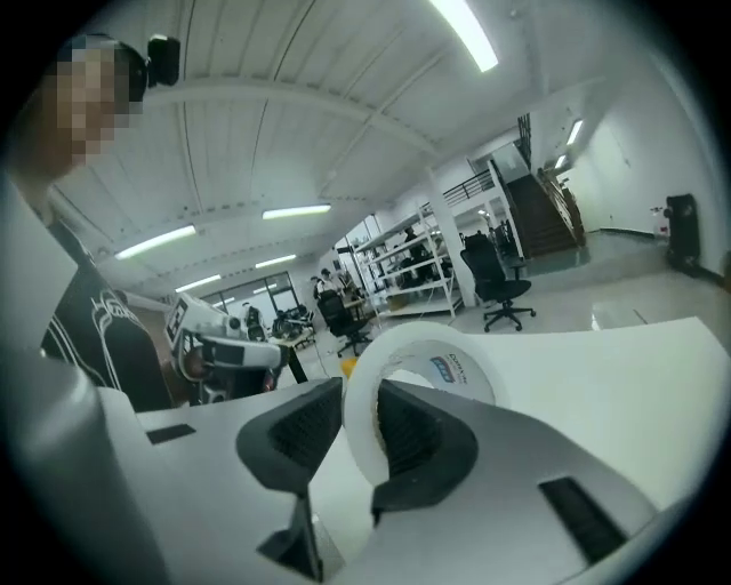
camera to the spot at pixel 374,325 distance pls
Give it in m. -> 3.58
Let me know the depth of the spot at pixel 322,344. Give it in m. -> 3.52
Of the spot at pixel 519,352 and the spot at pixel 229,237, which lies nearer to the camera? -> spot at pixel 519,352
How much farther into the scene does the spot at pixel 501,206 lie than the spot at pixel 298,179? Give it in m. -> 2.88
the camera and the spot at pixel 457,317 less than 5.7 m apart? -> yes
